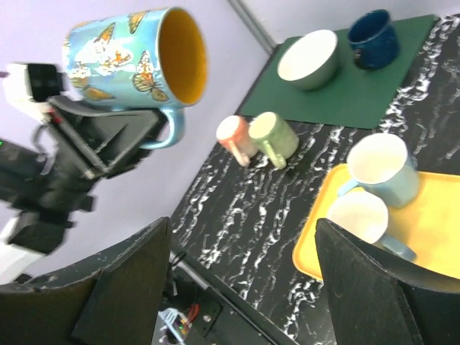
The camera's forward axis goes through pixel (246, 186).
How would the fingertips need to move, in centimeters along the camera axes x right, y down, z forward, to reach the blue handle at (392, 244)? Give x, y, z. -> 17.9, 5.1, 20.9
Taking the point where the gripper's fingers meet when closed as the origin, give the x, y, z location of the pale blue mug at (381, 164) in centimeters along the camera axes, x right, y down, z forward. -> 18.9, -5.0, 26.2
